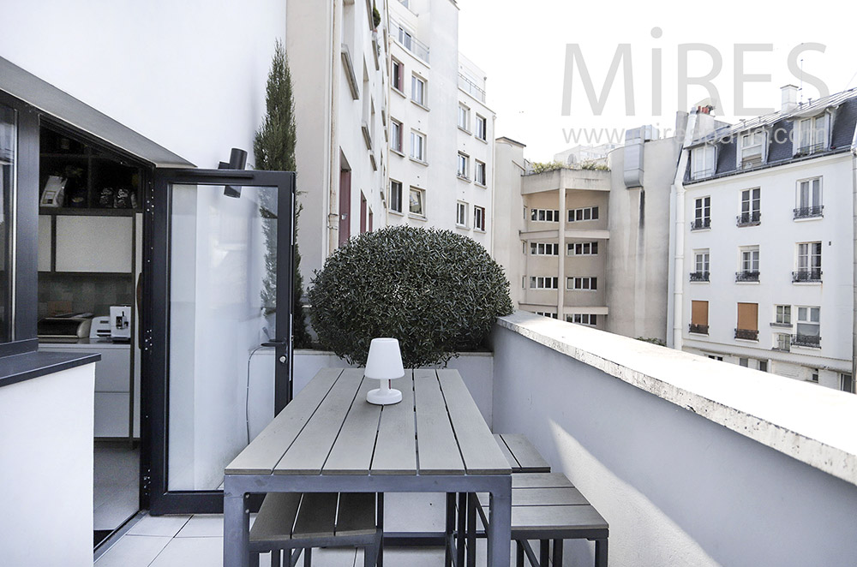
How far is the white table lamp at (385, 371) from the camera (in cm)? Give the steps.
Opposite edges: (384, 337), (384, 405)
Physical size ≈ 24.8 cm
Size in the image = 405 - 337 = 68 px
Focal length ≈ 490 px
Distance = focal length · physical size / size in the image = 490 · 24.8 / 68 = 178.7 cm
